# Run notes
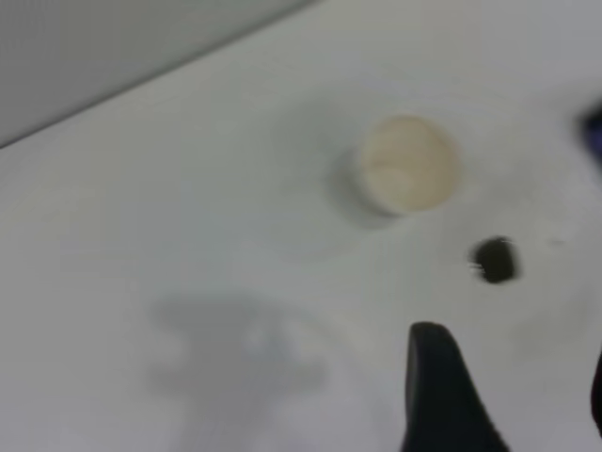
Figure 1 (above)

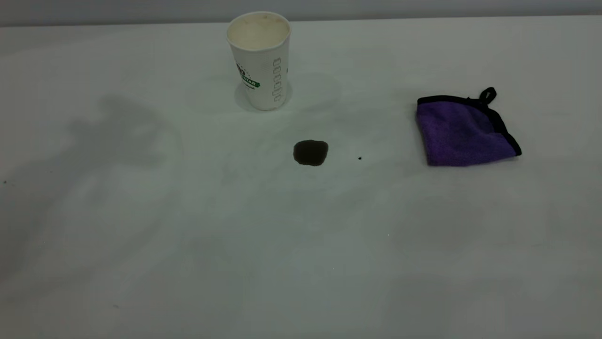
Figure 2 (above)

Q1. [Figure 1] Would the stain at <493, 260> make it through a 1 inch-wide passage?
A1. no

